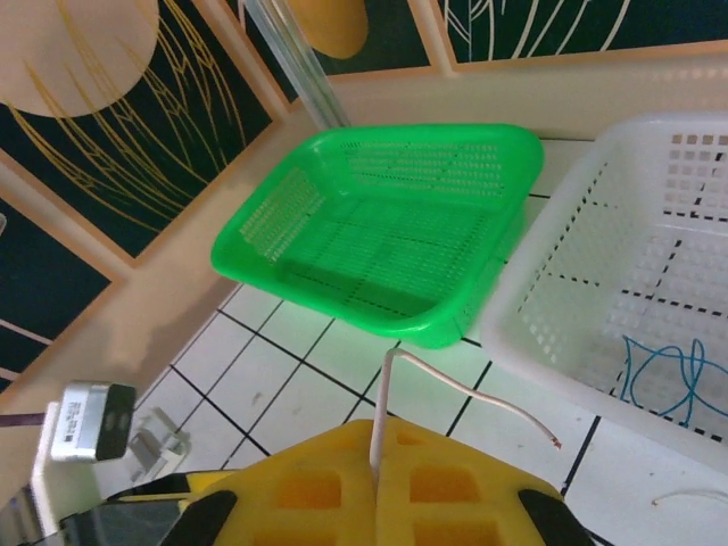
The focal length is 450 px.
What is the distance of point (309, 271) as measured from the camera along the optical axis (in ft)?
2.002

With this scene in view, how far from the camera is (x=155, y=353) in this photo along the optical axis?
69.0 cm

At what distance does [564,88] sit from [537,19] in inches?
3.15

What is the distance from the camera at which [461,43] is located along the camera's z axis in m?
0.541

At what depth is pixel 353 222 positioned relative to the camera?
63.6 centimetres

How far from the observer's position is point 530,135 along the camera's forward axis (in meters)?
0.439

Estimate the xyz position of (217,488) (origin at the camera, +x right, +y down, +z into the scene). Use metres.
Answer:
(-0.021, 0.031, 0.065)

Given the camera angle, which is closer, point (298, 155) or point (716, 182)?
point (716, 182)

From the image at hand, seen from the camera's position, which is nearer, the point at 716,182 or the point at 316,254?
the point at 716,182

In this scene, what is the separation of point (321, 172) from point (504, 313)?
41.7 centimetres

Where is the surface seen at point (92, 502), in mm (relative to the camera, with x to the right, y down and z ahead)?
(-147, 121, 241)

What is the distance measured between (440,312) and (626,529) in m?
0.191

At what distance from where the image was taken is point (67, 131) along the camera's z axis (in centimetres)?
54.7

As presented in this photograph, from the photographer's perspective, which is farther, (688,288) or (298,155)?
(298,155)

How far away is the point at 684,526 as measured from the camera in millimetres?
286

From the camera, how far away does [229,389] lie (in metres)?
0.547

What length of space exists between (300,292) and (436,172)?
0.239m

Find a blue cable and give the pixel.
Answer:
[691,385]
